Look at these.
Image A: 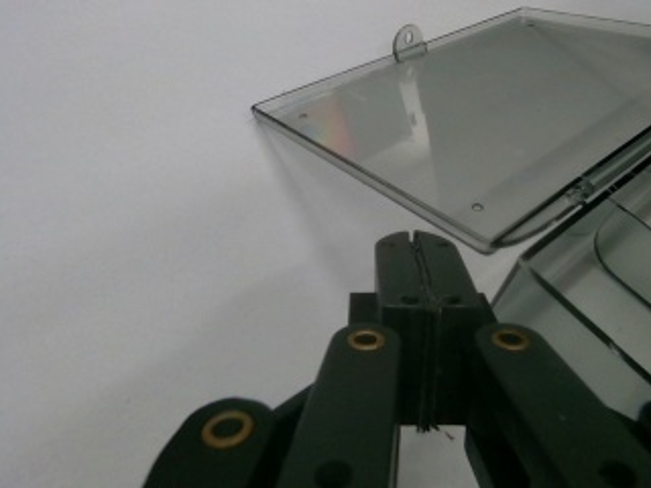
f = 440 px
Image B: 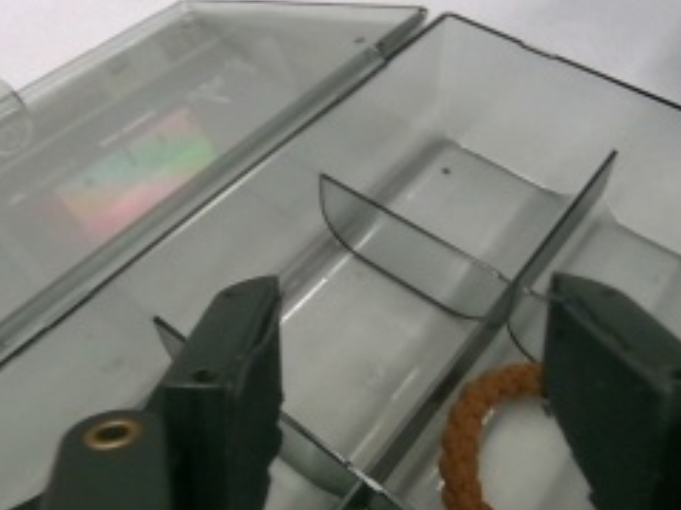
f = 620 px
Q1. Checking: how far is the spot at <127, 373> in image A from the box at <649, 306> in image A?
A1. ~16.4 centimeters

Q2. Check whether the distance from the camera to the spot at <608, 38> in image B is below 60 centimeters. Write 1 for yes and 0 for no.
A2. 1

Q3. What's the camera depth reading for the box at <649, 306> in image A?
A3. ~13.9 centimeters

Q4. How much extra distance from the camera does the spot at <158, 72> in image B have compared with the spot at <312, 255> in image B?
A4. ~5.7 centimeters

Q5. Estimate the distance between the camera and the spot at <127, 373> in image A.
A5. ~12.5 centimeters

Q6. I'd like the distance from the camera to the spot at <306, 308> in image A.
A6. ~13.7 centimeters

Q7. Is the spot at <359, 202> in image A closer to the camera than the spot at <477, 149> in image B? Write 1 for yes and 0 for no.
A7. 1

